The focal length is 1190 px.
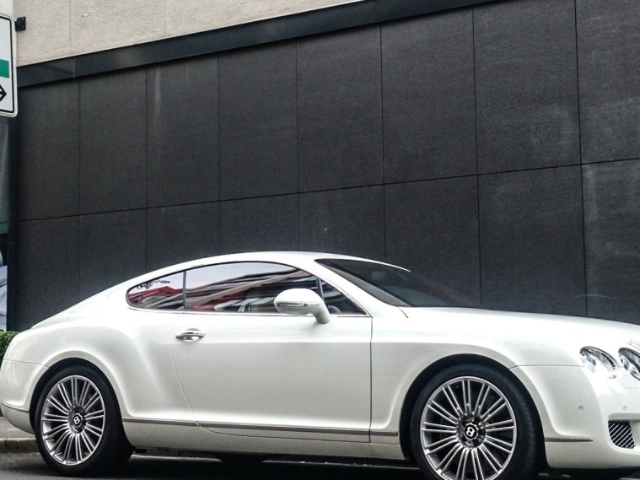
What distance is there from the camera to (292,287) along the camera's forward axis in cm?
751

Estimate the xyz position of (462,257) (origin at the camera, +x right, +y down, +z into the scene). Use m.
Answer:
(1.46, 0.18, 12.19)

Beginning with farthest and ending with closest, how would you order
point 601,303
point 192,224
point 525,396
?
1. point 192,224
2. point 601,303
3. point 525,396

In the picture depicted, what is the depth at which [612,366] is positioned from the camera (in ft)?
20.9

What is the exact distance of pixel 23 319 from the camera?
1603 centimetres

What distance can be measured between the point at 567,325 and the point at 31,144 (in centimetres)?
1110

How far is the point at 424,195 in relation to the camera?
41.1 ft

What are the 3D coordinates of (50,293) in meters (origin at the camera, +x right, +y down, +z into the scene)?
(-3.52, 0.69, 15.78)

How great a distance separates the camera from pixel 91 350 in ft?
26.3

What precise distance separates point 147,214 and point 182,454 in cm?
547

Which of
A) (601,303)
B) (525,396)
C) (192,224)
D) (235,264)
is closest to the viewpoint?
(525,396)

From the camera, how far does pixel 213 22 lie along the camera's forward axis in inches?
567

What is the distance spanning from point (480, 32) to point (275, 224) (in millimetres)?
3262

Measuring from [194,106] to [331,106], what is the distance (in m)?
2.05

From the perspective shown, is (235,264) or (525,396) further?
(235,264)

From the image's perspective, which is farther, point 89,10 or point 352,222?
point 89,10

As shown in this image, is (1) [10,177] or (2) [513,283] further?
(1) [10,177]

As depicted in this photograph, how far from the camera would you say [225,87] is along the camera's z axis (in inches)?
559

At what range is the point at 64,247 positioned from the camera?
15.7 metres

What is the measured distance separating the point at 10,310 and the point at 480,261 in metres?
7.04

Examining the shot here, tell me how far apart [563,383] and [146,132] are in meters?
9.52

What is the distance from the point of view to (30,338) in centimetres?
842

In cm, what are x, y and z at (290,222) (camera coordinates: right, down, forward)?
(-33, -20, 1356)
